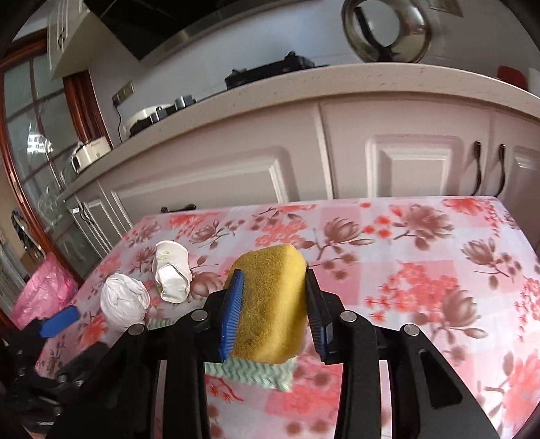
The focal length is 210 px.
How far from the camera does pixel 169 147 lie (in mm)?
384

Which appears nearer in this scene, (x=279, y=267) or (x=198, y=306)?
(x=279, y=267)

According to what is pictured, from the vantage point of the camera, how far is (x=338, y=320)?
7.6cm

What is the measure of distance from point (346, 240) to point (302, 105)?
196 mm

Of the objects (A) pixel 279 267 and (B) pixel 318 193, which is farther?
(B) pixel 318 193

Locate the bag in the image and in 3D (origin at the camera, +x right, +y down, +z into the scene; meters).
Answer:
[123,301], at (-0.162, 0.089, 0.181)

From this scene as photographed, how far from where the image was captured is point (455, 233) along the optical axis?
0.637ft

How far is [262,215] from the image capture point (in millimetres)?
346

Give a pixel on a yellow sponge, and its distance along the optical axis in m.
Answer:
(271, 300), 0.101 m

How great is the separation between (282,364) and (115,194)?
27.75 inches

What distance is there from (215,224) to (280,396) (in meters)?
0.29

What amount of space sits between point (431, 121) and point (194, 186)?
45.5 cm

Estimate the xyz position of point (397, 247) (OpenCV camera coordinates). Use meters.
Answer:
(0.146, 0.032, 0.213)

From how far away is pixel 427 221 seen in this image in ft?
0.75

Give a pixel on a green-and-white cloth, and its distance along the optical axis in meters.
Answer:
(251,372), 0.143 meters

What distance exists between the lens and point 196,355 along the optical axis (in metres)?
0.06

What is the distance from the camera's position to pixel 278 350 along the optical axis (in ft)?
0.30

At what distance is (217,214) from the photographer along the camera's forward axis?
392mm

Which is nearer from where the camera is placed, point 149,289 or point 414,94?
point 414,94

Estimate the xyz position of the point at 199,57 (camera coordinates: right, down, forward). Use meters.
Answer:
(-0.324, -0.743, 0.729)
